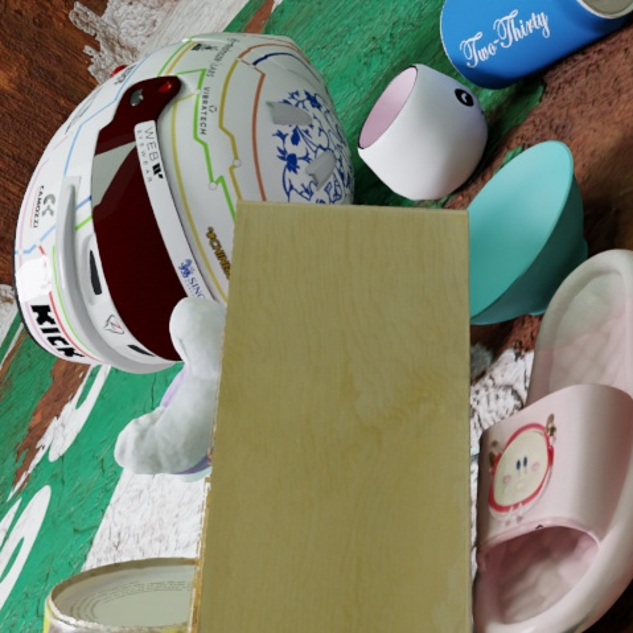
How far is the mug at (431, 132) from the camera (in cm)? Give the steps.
Edges: (461, 82), (389, 189)
Physical size ≈ 9.5 cm
Apparent size = sqrt((461 - 389)^2 + (189 - 82)^2) = 129 px
Focal length ≈ 1210 px
Depth = focal length * physical size / apparent size = 1210 * 9.5 / 129 = 89.1 cm
